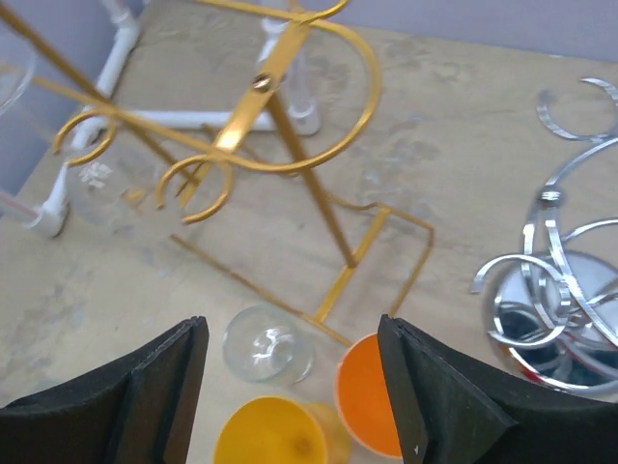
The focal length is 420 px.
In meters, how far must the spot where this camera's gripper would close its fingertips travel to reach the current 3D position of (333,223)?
0.20

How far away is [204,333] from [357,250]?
1.058ft

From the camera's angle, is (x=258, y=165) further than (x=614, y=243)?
No

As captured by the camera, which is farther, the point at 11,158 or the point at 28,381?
the point at 11,158

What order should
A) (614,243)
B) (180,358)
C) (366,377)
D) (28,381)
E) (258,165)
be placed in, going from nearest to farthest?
(180,358) < (258,165) < (366,377) < (614,243) < (28,381)

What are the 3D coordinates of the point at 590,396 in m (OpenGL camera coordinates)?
(0.264, -0.155, -0.393)

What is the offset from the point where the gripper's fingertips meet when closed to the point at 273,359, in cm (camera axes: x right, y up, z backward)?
(-2.8, -9.2, -24.8)

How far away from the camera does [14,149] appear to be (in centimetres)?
66.4

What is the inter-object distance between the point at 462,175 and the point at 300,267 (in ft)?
0.74

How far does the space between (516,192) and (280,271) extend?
29.1 centimetres

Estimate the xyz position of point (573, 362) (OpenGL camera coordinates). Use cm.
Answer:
(25.3, -12.5, -40.2)

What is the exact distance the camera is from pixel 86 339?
0.53 m

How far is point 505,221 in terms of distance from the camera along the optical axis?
1.570 feet

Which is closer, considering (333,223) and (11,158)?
(333,223)

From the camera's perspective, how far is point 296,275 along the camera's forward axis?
507mm

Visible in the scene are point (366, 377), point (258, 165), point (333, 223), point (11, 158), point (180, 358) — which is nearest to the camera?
point (180, 358)

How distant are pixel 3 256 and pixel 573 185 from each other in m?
0.78

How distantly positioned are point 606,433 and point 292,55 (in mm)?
185

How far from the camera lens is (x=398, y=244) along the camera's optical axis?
495mm

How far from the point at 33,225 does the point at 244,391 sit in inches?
14.79

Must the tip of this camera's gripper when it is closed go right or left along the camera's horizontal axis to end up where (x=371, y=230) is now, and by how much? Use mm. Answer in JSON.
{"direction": "right", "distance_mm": 72}

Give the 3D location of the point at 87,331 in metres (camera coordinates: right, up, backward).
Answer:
(-0.291, -0.130, -0.538)

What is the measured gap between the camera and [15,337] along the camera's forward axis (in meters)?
0.56

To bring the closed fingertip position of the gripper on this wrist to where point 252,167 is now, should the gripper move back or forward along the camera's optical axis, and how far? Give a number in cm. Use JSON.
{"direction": "forward", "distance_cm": 3.2}

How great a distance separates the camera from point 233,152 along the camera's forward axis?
184mm

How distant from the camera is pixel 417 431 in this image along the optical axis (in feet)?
0.34

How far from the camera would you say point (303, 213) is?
538 millimetres
